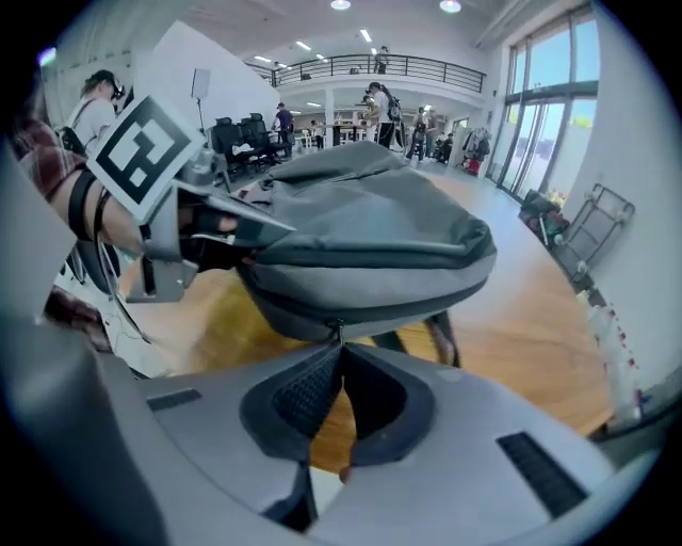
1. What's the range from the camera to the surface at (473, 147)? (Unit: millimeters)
3405
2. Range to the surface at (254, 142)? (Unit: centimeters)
231.7
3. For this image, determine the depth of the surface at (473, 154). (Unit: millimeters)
3494
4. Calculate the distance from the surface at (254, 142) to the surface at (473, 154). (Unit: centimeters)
586.0
